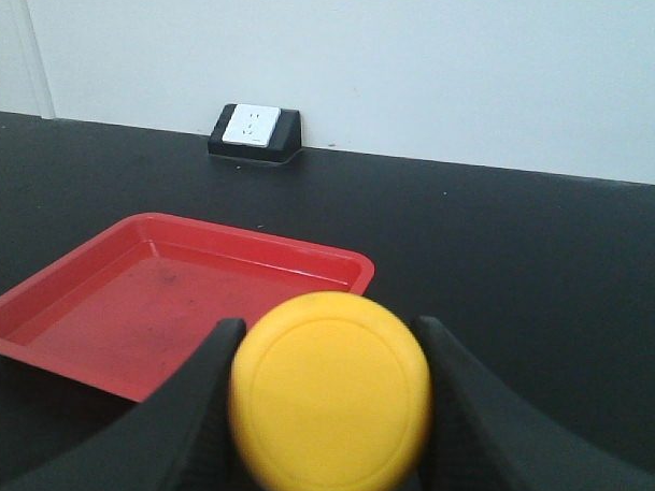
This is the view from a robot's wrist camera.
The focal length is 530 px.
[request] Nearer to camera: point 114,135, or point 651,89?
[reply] Point 651,89
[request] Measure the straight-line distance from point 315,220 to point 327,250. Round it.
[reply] Around 13 centimeters
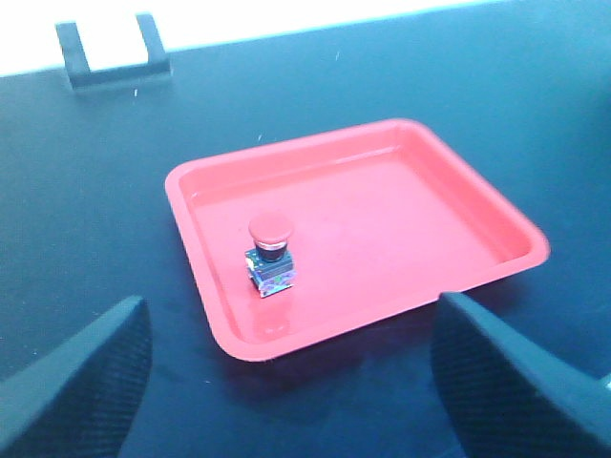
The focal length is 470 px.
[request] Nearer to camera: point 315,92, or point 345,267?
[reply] Point 345,267
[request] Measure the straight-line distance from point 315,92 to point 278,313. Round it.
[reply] Around 42 centimeters
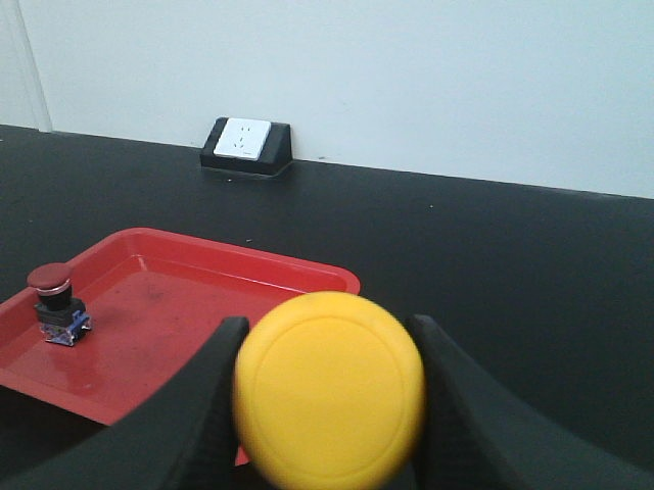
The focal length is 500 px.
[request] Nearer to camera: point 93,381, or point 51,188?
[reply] Point 93,381
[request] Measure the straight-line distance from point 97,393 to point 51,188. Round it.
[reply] Around 52 centimeters
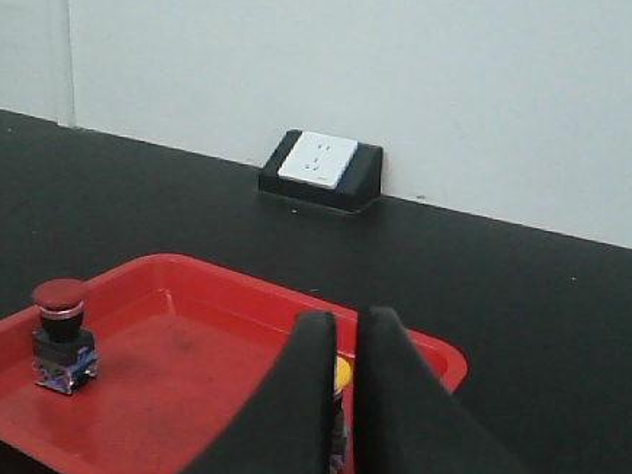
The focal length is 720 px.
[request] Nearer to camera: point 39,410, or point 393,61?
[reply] Point 39,410
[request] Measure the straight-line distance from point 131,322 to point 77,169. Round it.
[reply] Around 45 centimeters
